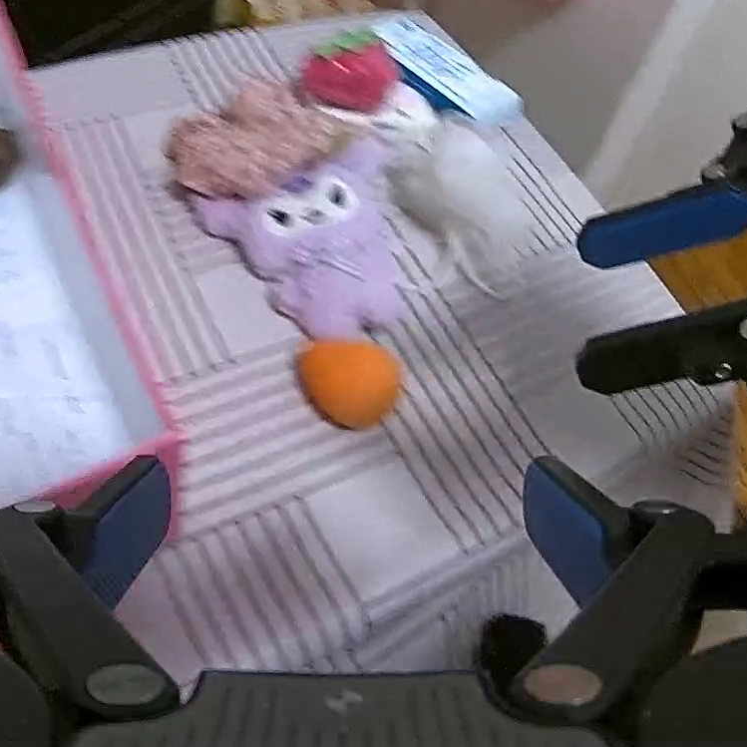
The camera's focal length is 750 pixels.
- Reading the photo row by row from the bottom, which of the red strawberry plush or the smooth orange egg-shaped sponge would you reach first?
[A] the smooth orange egg-shaped sponge
[B] the red strawberry plush
- [A]
- If a loop walks image rows from top to bottom, which of the red strawberry plush or the smooth orange egg-shaped sponge does it hit first?
[A] the red strawberry plush
[B] the smooth orange egg-shaped sponge
- [A]
